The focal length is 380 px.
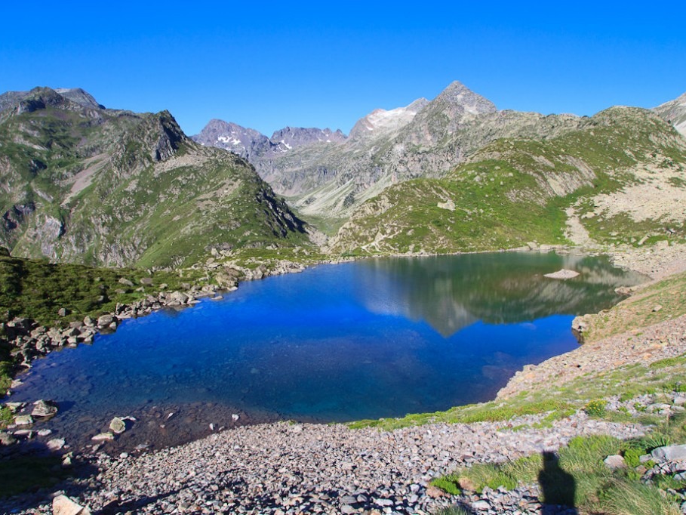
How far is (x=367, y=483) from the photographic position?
75.0 ft

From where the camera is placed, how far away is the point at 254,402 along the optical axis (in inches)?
1809

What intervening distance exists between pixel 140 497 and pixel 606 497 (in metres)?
26.6

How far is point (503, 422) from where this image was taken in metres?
28.9

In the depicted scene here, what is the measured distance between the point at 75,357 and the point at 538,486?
69413 mm

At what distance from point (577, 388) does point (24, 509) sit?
137 ft

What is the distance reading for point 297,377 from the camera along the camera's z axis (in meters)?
52.4

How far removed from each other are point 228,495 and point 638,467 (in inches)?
843

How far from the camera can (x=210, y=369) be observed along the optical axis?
2214 inches

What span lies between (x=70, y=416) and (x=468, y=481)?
43872mm

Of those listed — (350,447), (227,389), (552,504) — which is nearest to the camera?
(552,504)

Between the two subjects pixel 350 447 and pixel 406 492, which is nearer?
pixel 406 492

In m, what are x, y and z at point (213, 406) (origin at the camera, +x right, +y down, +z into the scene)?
(-15.30, 17.61, 44.81)

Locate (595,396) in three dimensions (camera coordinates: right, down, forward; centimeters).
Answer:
(1884, 1037, 2884)

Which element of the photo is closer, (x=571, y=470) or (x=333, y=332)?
(x=571, y=470)

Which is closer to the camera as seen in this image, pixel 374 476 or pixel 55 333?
pixel 374 476

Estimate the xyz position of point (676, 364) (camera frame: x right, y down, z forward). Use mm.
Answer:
(26277, 8465, 30583)

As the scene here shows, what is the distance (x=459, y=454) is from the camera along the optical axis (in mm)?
25085

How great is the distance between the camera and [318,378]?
171ft

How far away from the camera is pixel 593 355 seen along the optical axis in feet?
152

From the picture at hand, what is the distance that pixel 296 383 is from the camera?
50791 millimetres

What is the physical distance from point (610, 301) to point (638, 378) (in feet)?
197

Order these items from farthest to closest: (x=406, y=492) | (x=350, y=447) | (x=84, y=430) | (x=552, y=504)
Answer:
(x=84, y=430), (x=350, y=447), (x=406, y=492), (x=552, y=504)
